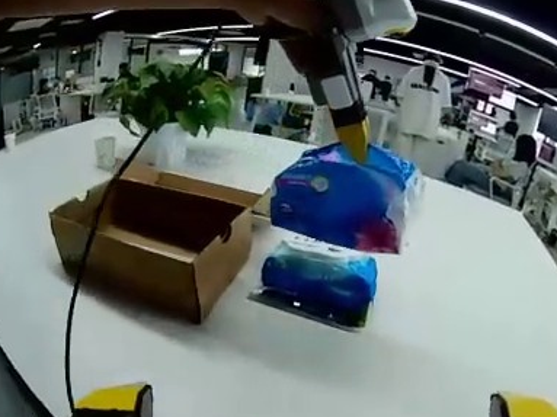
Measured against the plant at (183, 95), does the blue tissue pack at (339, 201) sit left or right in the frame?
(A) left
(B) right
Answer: (B)
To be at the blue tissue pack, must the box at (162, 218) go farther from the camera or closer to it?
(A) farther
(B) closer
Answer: (B)
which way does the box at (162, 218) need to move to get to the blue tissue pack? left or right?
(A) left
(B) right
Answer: (B)
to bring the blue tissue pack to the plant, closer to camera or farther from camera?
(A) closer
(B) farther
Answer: (B)
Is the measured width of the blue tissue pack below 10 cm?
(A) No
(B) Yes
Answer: (B)
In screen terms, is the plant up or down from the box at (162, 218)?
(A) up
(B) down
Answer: (A)
